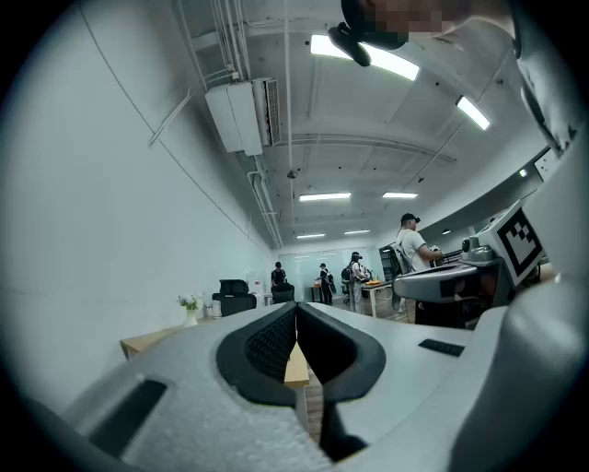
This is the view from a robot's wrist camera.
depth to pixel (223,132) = 1.40 m.
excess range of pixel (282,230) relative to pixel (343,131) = 3.86 m.
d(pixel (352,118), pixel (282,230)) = 4.69 m.
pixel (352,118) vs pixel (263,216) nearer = Pixel (352,118).
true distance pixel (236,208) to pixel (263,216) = 1.08 m.
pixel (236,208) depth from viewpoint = 2.51 m.
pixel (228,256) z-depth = 2.01 m.
